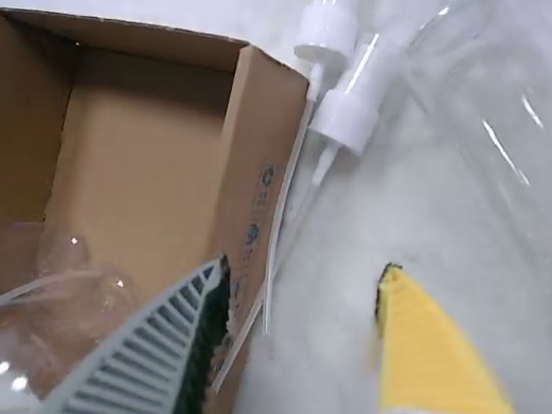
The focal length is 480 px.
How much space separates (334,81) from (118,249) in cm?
14.4

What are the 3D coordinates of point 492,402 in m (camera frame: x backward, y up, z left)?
(-0.083, -0.034, -0.037)

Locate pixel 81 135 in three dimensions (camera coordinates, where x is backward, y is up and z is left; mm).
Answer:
(-277, 42, 114)

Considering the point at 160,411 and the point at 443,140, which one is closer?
the point at 160,411

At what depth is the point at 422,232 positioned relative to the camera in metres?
0.176

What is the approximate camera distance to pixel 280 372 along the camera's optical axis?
0.201m

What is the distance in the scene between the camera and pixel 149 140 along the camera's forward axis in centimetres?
25.2

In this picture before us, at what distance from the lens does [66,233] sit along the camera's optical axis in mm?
275

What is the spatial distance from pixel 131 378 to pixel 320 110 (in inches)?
4.89

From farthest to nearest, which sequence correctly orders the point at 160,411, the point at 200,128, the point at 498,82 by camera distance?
the point at 200,128 > the point at 498,82 > the point at 160,411

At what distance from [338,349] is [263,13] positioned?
0.150 metres

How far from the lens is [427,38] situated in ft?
0.597

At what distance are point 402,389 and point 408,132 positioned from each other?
0.373 feet

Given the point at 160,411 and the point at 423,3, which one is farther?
the point at 423,3

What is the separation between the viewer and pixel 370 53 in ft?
0.619

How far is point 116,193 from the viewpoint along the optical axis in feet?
0.854

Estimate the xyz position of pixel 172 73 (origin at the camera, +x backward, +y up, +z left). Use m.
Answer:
(-0.247, 0.069, 0.054)

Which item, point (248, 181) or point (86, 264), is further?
point (86, 264)

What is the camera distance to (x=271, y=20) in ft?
0.703

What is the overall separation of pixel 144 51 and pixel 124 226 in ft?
0.299

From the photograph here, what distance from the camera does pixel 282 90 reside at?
0.604ft

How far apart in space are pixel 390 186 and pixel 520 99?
2.07 inches

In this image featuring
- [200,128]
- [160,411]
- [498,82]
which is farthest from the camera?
[200,128]
